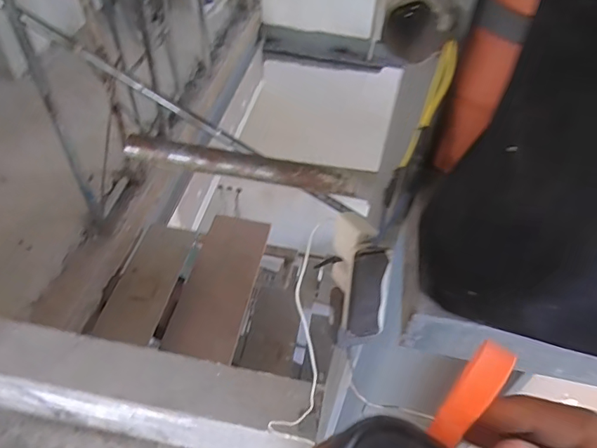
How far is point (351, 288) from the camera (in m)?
0.488
